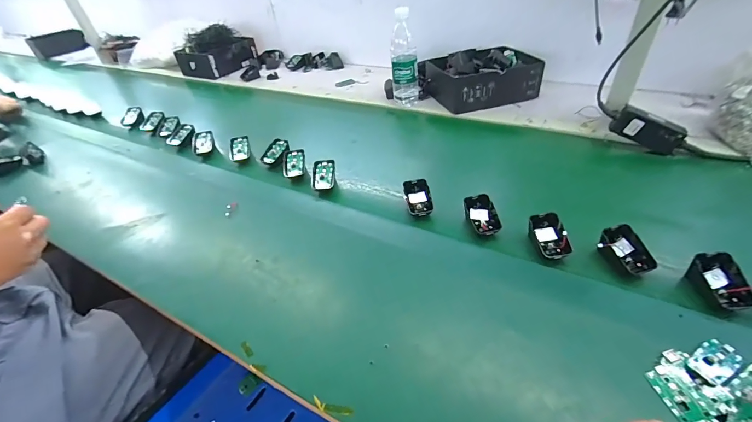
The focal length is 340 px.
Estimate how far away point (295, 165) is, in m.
0.714
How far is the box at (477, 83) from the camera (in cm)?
89.0
